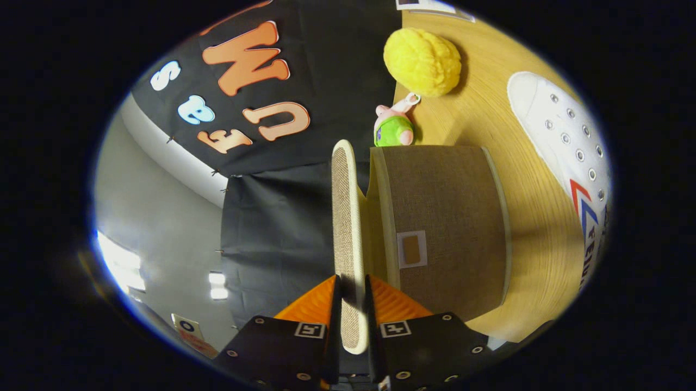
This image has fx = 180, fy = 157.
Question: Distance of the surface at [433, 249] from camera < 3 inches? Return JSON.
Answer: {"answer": false}

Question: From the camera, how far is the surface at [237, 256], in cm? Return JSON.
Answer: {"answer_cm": 98.4}

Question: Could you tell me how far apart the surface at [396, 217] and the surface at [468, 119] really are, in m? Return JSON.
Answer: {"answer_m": 0.222}

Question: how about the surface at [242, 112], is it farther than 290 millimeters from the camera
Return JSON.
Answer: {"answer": true}

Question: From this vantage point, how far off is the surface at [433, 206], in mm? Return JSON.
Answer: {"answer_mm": 168}

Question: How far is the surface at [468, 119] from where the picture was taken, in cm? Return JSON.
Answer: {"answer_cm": 20.7}

